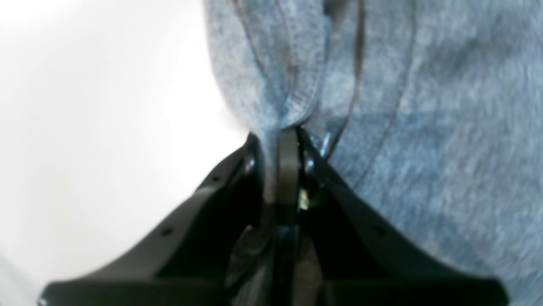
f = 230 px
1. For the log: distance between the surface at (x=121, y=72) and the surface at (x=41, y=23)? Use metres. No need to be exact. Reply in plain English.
The surface at (x=121, y=72) and the surface at (x=41, y=23) sit about 0.05m from each other.
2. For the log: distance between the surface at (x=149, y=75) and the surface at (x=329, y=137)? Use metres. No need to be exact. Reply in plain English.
The surface at (x=149, y=75) and the surface at (x=329, y=137) sit about 0.11m from each other.
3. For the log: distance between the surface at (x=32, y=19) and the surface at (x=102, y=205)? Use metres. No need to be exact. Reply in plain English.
The surface at (x=32, y=19) and the surface at (x=102, y=205) sit about 0.11m from each other.
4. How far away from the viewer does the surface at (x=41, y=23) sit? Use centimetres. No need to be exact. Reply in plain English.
From where the picture was taken, the surface at (x=41, y=23) is about 12cm away.
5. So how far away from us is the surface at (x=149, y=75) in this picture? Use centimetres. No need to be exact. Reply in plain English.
The distance from the camera to the surface at (x=149, y=75) is 13cm.
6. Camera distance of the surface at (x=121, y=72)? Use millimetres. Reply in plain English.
Measured from the camera, the surface at (x=121, y=72) is 128mm away.
